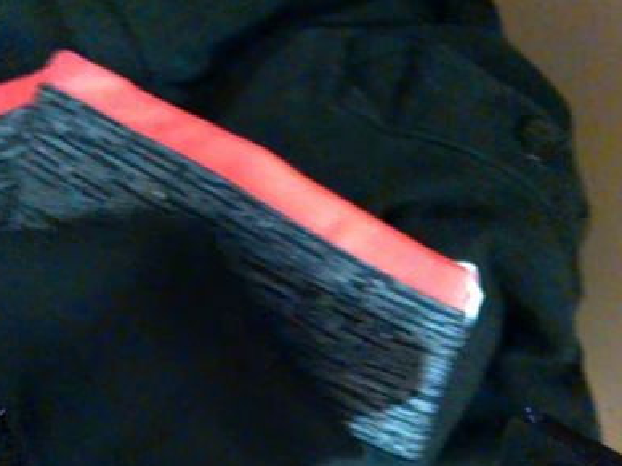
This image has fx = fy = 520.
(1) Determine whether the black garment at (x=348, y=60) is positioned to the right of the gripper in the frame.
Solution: yep
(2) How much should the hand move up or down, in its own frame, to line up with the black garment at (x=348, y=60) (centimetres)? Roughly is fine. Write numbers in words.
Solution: six centimetres up
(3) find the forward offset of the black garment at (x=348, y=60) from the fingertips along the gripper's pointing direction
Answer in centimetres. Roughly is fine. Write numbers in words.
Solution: six centimetres
